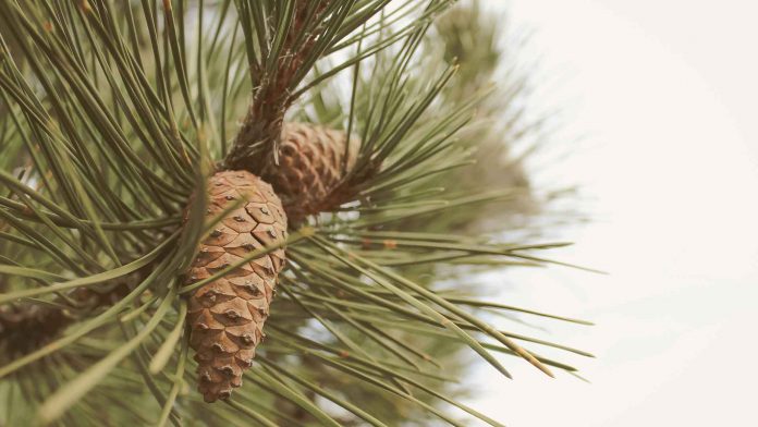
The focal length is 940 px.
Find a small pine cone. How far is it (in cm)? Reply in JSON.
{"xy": [240, 289], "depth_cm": 29.6}
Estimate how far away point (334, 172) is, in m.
0.372
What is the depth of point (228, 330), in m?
0.292
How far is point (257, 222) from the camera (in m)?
0.305
